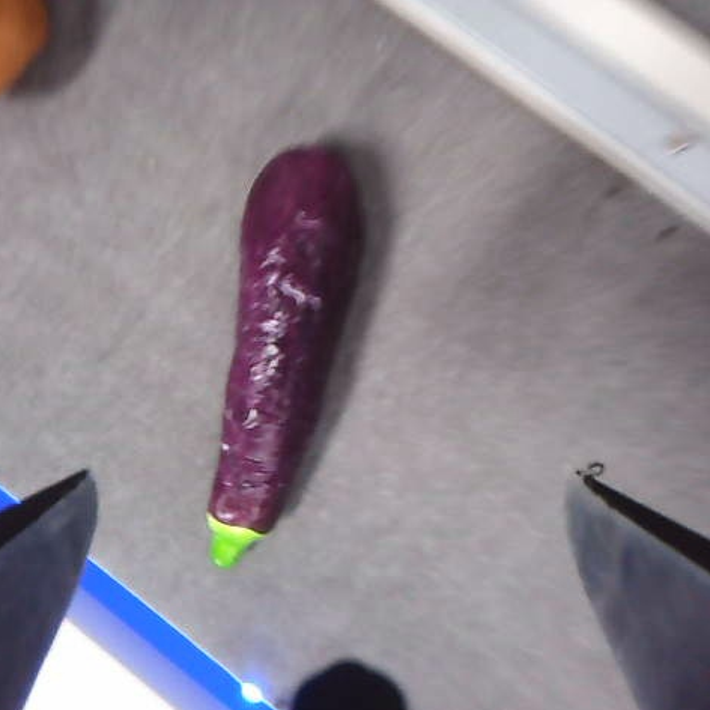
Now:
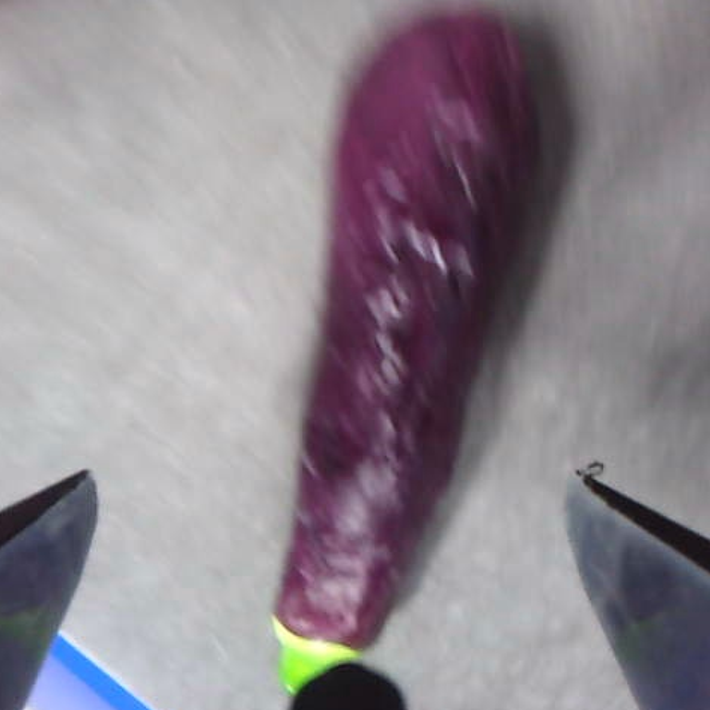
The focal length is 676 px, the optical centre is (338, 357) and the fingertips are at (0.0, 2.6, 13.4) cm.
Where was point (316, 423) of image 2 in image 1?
[234, 394]
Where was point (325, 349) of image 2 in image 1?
[238, 350]
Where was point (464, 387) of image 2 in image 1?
[322, 376]
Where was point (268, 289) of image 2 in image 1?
[206, 306]
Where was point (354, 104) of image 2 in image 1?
[252, 201]
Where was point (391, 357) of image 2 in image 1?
[277, 358]
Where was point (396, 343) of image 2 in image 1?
[279, 350]
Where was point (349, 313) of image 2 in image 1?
[253, 331]
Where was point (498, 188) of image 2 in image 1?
[337, 263]
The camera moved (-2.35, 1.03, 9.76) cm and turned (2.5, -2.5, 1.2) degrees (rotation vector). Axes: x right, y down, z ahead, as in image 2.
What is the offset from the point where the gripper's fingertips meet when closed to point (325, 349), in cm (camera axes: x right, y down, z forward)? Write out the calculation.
Match in image 1: (238, 350)
Lens distortion: small
Without the rotation = (238, 350) rotated by (-2.5, 2.5, -1.2) degrees = (268, 381)
Shift in x = 268 - 325 = -57 px
Pixels from centre = 268 - 338 = -70 px
Depth = (focal length * move right - pixels from centre * move ahead) / shift = (676 * (-2.35) - (-70) * 9.76) / (-57) = (-1588.6 - (-683.2)) / (-57) = -905.4 / (-57) = 15.9 cm
Right of the camera = (x - centre x) * depth / focal length = (325 - 338) * 15.9 / 676 = -0.3 cm
Down from the camera = (y - centre y) * depth / focal length = (349 - 357) * 15.9 / 676 = -0.2 cm
From the fingertips = (right, down, depth) - fingertips = (-0.3, -0.2, 15.9) - (0.0, 2.6, 13.4) = (-0.3, -2.8, 2.5) cm
Is that point where the fingertips would close? no
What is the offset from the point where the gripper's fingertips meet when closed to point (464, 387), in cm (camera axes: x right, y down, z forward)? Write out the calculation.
Match in image 1: (322, 376)
Lens distortion: small
Without the rotation = (322, 376) rotated by (-2.5, 2.5, -1.2) degrees = (352, 406)
Shift in x = 352 - 464 = -112 px
Pixels from centre = 352 - 338 = 14 px
Depth = (focal length * move right - pixels from centre * move ahead) / shift = (676 * (-2.35) - 14 * 9.76) / (-112) = (-1588.6 - 136.64) / (-112) = -1725.24 / (-112) = 15.4 cm
Right of the camera = (x - centre x) * depth / focal length = (464 - 338) * 15.4 / 676 = 2.9 cm
Down from the camera = (y - centre y) * depth / focal length = (387 - 357) * 15.4 / 676 = 0.7 cm
From the fingertips = (right, down, depth) - fingertips = (2.9, 0.7, 15.4) - (0.0, 2.6, 13.4) = (2.9, -1.9, 2.0) cm
Is that point where the fingertips would close? no
